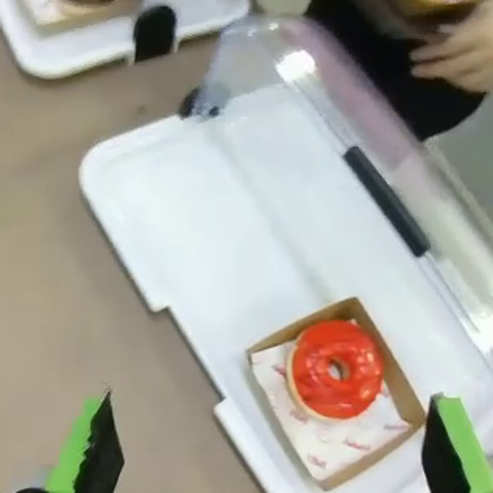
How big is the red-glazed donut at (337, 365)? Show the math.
Physical size ≈ 8.9 cm
Edge pixels: (330, 416), (340, 322)
Size in pixels = √((340 - 330)² + (416 - 322)²) = 95 px
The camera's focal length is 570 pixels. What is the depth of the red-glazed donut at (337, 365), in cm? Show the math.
Depth = focal length · physical size / size in pixels = 570 · 8.9 / 95 = 53.4 cm
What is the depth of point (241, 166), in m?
0.604
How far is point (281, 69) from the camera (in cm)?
43.6
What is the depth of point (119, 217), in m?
0.519
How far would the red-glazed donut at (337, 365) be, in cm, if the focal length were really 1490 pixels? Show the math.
Depth = focal length · physical size / size in pixels = 1490 · 8.9 / 95 = 139.6 cm
